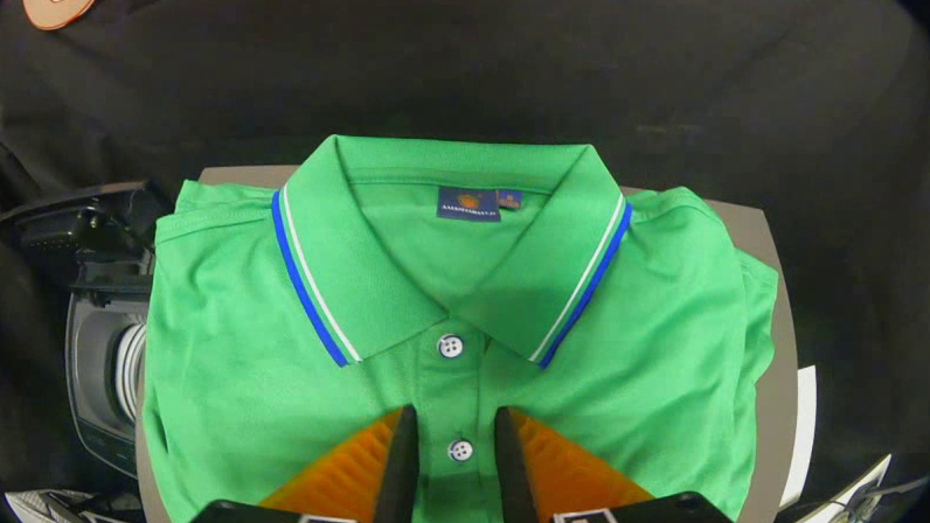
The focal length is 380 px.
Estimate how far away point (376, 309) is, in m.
0.140
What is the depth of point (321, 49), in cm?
43.5
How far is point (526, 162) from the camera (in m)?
0.178
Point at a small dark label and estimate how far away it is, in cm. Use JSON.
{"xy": [470, 206], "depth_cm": 16.7}
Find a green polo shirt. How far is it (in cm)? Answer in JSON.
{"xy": [355, 299], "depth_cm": 13.9}
